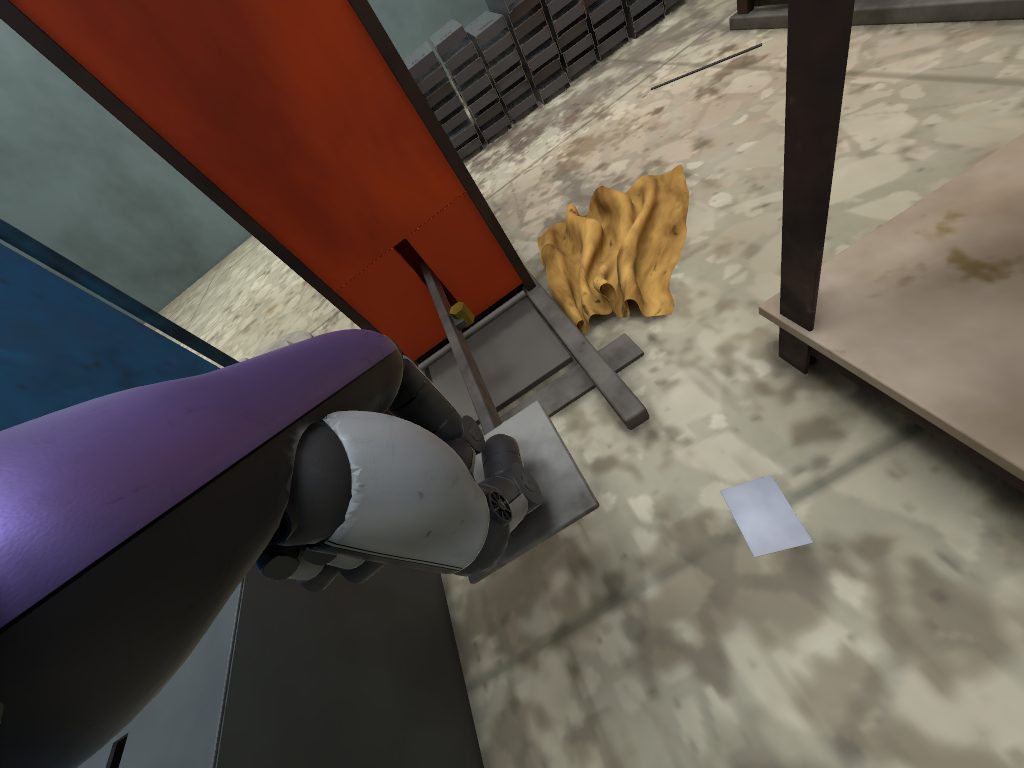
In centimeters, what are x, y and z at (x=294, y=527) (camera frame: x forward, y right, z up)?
(10.8, -6.2, -4.1)

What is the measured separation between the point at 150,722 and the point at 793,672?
0.411 metres

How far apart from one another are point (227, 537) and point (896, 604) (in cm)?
39.6

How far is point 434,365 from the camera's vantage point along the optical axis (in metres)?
0.665

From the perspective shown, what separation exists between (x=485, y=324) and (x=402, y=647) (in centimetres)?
43.2

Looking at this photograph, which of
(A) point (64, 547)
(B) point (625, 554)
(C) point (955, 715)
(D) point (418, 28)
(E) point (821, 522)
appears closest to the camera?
(A) point (64, 547)

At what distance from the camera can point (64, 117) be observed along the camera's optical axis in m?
1.813

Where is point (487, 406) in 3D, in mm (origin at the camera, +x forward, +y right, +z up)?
(357, -23, -21)

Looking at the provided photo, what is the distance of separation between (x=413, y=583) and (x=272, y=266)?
1746 mm

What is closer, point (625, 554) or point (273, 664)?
point (273, 664)

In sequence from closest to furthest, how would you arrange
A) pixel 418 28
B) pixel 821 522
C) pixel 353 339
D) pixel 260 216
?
1. pixel 353 339
2. pixel 821 522
3. pixel 260 216
4. pixel 418 28

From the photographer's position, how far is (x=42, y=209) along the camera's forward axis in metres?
1.985

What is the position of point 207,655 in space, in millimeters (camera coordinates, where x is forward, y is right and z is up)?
(226, -180, -161)

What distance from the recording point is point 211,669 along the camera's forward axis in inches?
8.59

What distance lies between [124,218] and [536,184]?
100.82 inches

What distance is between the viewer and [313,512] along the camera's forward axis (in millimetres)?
111

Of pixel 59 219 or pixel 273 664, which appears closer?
pixel 273 664

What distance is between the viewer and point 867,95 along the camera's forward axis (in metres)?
0.543

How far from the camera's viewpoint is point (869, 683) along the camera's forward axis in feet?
0.829

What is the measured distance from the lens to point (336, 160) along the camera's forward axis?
43.5cm

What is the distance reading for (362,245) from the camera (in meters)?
0.501

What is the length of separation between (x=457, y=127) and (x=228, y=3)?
0.979 meters

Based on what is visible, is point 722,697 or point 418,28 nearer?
point 722,697
